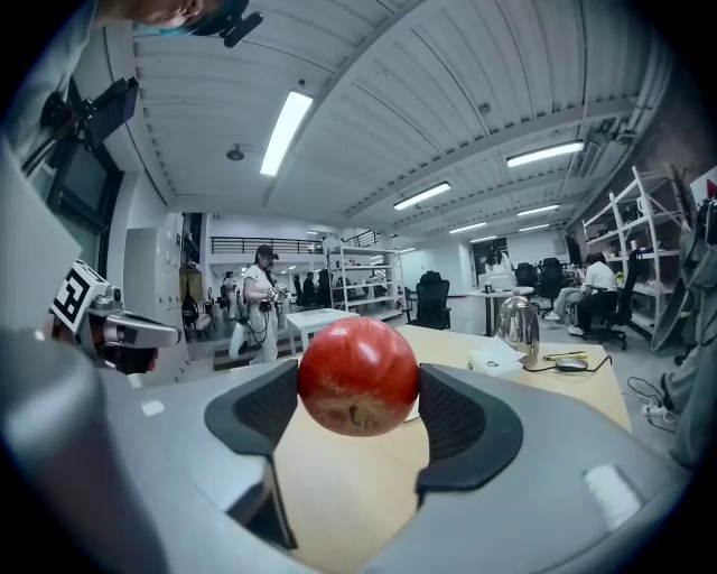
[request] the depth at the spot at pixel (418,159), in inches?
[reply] 87.2in
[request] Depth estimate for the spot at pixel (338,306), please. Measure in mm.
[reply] 3805mm
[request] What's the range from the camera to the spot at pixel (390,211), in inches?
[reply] 164.6in
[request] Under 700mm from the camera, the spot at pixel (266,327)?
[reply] no
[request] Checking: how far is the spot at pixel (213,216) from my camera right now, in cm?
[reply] 581.0cm
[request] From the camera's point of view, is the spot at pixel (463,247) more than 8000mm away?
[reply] no
